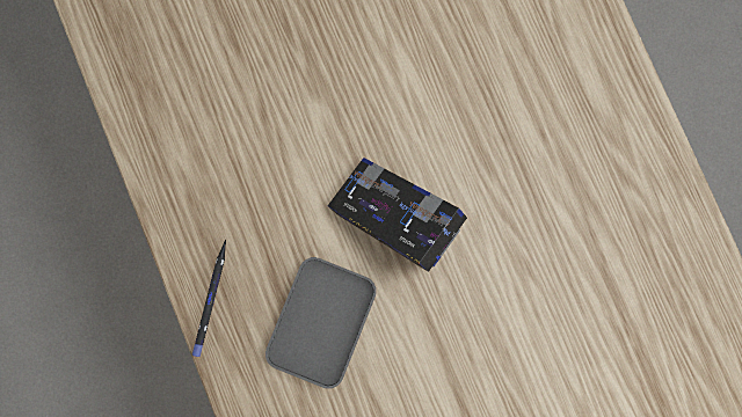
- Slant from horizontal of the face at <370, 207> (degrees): 39
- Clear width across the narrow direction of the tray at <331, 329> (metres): 0.091
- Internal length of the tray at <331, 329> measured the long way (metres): 0.133
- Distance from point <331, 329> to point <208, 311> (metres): 0.147
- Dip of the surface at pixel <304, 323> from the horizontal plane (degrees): 0
